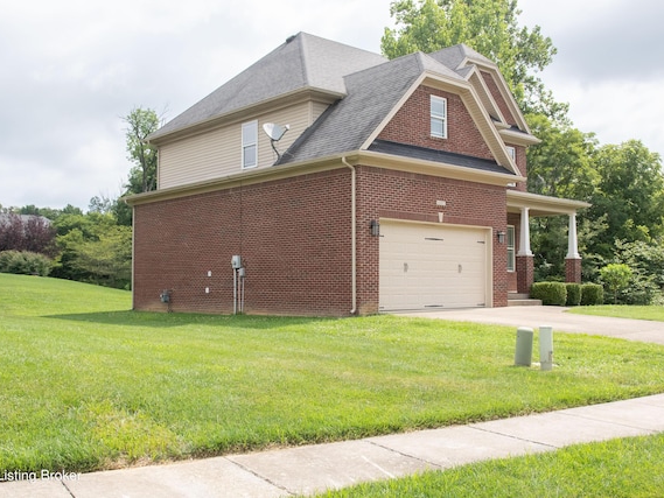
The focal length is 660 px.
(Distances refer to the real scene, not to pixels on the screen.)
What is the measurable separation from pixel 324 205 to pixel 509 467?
12.2 metres

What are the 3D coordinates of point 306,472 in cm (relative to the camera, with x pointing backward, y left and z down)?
(-440, 17, 149)

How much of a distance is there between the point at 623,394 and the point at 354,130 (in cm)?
1094

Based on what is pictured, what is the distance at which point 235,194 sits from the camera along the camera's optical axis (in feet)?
62.5

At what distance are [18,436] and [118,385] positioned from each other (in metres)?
1.67

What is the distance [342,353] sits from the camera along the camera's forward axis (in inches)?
378

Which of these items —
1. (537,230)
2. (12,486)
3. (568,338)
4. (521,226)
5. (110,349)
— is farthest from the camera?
(537,230)

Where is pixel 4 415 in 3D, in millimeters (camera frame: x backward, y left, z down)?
(-5196, 2596, 1321)

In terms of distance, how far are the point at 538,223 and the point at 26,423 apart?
97.0 feet

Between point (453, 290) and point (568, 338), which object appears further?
point (453, 290)

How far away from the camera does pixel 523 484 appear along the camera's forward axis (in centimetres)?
413

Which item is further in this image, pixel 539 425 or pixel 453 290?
pixel 453 290

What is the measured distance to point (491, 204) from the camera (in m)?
18.9

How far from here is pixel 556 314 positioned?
16780 millimetres

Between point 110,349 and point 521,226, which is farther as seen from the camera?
point 521,226

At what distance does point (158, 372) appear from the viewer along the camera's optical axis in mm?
7225

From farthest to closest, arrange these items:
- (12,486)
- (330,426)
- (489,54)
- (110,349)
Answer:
(489,54)
(110,349)
(330,426)
(12,486)

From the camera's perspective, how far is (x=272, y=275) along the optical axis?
17.7 meters

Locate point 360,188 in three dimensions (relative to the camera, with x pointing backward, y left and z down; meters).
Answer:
(-15.62, -0.66, -1.43)

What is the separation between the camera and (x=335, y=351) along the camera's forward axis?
9884 mm

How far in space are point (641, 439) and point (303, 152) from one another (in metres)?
13.5

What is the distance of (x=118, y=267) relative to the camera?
5001cm

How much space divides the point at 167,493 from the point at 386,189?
1283 centimetres
